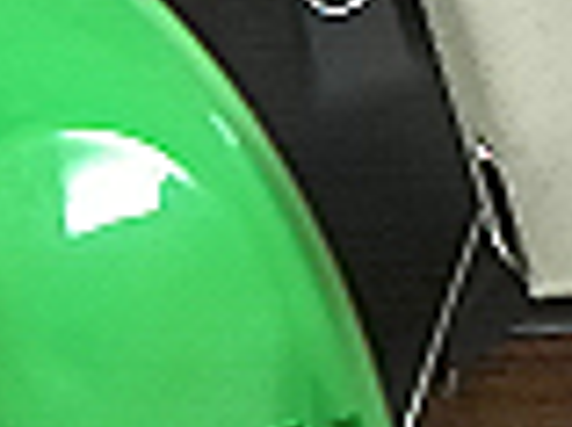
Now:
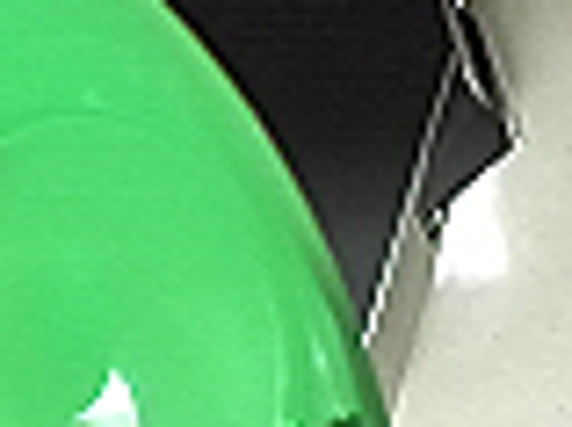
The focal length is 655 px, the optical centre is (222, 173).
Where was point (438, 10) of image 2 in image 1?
[466, 171]
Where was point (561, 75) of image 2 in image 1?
out of view
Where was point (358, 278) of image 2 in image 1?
out of view
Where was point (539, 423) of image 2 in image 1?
out of view
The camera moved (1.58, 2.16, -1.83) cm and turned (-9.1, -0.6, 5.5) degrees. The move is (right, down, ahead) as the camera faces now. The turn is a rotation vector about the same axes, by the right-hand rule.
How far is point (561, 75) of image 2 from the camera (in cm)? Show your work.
Same point in image 1: out of view, so can't triangulate
Depth by eye: about 68.8 cm
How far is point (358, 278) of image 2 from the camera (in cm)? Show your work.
Same point in image 1: out of view, so can't triangulate
Depth by eye: about 44.7 cm
